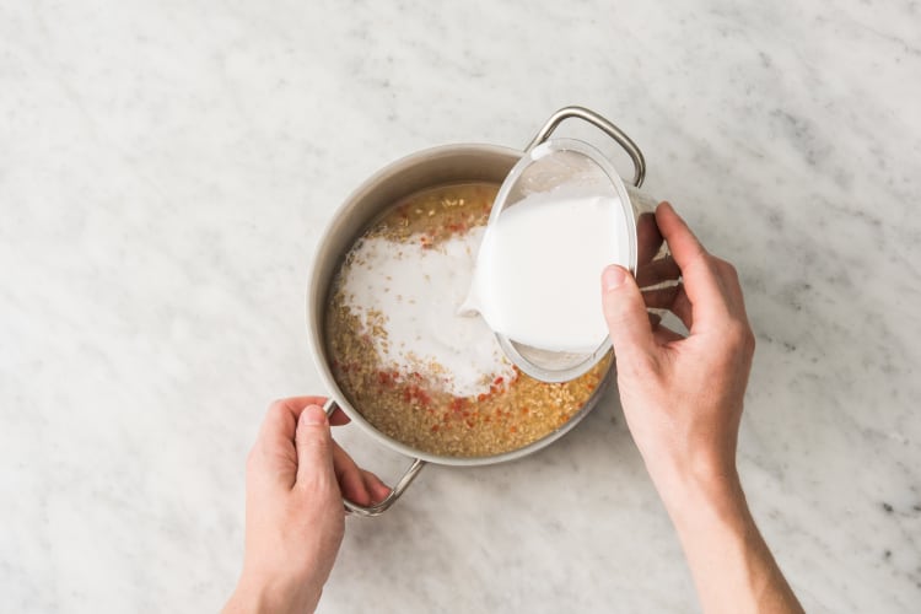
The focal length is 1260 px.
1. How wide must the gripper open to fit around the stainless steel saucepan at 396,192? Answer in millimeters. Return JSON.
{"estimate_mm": 225}
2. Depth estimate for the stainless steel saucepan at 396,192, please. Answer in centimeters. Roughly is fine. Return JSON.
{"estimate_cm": 93}
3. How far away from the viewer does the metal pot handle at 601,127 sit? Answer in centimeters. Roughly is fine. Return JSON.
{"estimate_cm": 85}
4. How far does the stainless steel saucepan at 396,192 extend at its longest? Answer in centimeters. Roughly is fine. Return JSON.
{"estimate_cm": 32}
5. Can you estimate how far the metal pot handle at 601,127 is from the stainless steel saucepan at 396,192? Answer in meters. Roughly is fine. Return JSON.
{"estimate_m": 0.17}
